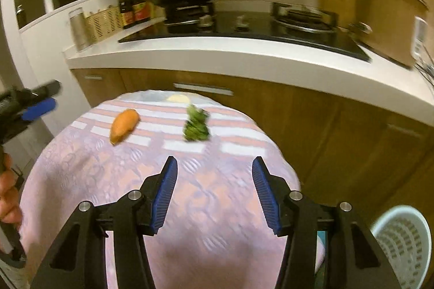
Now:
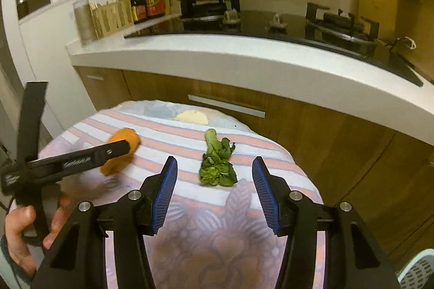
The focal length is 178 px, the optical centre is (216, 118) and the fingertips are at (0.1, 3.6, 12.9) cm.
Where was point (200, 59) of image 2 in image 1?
[181, 55]
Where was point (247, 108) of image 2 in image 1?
[219, 89]
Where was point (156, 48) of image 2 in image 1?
[144, 49]
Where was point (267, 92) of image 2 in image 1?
[236, 75]
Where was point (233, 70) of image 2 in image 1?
[209, 62]
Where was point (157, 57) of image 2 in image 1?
[146, 56]
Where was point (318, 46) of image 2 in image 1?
[280, 39]
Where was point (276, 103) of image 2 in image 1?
[243, 84]
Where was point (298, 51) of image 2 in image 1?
[263, 44]
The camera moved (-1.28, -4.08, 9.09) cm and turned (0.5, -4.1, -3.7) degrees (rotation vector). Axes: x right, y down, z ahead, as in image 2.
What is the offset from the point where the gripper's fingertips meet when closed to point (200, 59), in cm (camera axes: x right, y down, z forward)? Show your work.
In image 1: (181, 55)
Lens distortion: small
With the camera's turn undone = (181, 55) rotated by (-0.5, 4.1, 3.7) degrees = (198, 56)
Parallax in y = 56 − 59 = -3 px, too small to triangulate
Depth by eye ≈ 25.3 cm
Right of the camera ≈ -2.4 cm
Down from the camera ≈ -8.8 cm
Offset = (right, down, depth) − fingertips = (-2.4, -8.8, 25.3) − (0.1, 3.6, 12.9) = (-2.5, -12.4, 12.4) cm
Between the fingers? no
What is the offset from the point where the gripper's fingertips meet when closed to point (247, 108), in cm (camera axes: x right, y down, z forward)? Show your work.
In image 1: (219, 89)
Lens distortion: small
With the camera's turn undone = (219, 89) rotated by (-0.5, 4.1, 3.7) degrees = (234, 91)
Parallax in y = 91 − 108 = -17 px
Pixels from centre = 91 − 118 = -27 px
Depth = (focal length × move down − pixels from centre × move ahead) ÷ parallax = (178 × (-4.08) − (-27) × 9.09) ÷ (-17) = (-726.24 − (-245.43)) ÷ (-17) = -480.81 ÷ (-17) = 28.3 cm
Right of the camera = (x − centre x) × depth ÷ focal length = (247 − 216) × 28.3 ÷ 178 = 4.9 cm
Down from the camera = (y − centre y) × depth ÷ focal length = (108 − 118) × 28.3 ÷ 178 = -1.6 cm
Offset = (right, down, depth) − fingertips = (4.9, -1.6, 28.3) − (0.1, 3.6, 12.9) = (4.8, -5.2, 15.4) cm
Between the fingers? no
